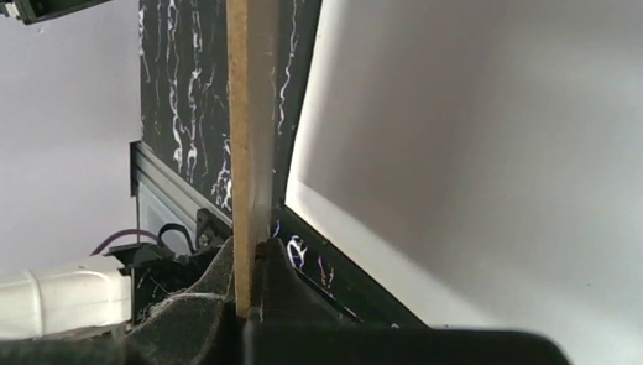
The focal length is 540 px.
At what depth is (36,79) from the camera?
2.207 ft

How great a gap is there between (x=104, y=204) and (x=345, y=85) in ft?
1.755

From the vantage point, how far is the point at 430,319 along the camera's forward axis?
407mm

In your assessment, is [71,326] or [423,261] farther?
[71,326]

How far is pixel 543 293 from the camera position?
33.5 centimetres

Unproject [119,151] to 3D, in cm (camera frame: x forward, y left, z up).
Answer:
(79.1, 30.7, 4.7)

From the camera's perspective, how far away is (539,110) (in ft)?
1.041

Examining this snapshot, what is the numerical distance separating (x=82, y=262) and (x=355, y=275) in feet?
0.869

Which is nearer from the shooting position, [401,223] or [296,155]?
[401,223]

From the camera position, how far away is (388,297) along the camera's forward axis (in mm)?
440

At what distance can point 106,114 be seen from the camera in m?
0.755

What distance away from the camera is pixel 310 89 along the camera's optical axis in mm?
465

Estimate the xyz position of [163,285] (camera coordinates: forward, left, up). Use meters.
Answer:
(0.530, 0.159, -0.104)

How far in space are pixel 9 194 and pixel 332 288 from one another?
498mm

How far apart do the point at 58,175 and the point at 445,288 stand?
0.592 m

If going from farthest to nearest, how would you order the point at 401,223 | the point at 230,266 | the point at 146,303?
the point at 146,303 > the point at 401,223 > the point at 230,266

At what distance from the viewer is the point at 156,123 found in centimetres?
73.2

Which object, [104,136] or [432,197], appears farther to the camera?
[104,136]

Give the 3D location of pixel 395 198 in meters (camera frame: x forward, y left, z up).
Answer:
(0.415, -0.055, -0.012)

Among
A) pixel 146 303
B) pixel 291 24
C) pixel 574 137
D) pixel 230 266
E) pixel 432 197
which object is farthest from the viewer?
pixel 146 303

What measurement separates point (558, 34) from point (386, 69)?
126 millimetres

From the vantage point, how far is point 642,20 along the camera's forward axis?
27.0 cm

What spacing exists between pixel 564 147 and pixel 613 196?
36 millimetres
